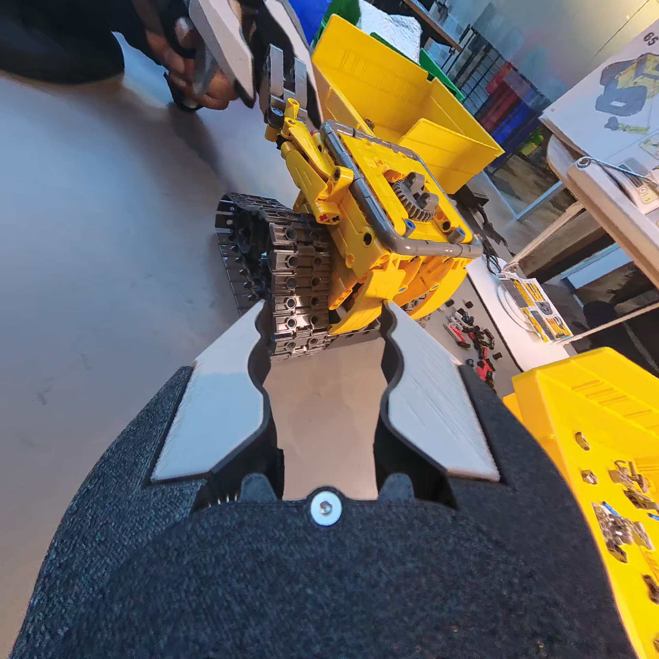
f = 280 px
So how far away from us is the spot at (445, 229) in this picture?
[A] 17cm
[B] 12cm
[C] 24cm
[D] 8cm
A

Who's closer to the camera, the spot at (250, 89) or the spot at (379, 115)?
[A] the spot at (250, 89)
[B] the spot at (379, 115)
A

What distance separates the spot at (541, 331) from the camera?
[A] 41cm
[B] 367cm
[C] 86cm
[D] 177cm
A

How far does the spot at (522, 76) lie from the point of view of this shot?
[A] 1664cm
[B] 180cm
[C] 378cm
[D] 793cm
C

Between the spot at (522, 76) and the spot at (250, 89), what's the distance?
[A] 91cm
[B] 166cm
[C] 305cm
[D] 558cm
D

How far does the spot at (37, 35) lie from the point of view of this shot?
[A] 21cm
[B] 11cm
A

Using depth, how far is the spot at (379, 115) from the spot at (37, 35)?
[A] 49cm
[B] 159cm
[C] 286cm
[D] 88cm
A

